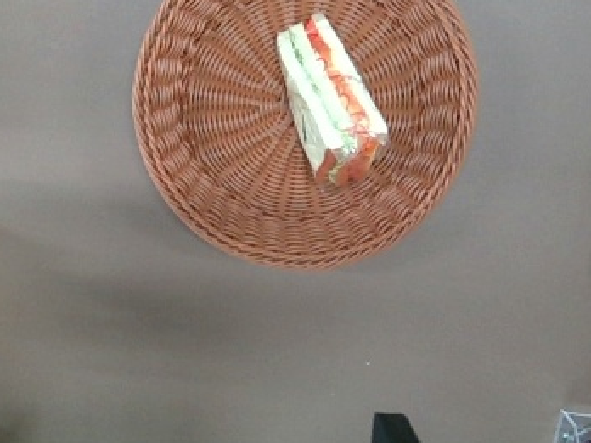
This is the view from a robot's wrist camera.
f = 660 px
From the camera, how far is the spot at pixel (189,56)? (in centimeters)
About 58.9 cm.

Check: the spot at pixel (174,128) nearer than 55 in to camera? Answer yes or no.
yes

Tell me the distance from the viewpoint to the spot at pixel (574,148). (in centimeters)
Close to 63.3 cm.

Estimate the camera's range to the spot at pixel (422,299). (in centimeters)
It's 66.6 cm away.

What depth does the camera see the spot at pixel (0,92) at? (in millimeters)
Close to 603 mm.

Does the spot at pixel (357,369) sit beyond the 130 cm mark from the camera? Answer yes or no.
no

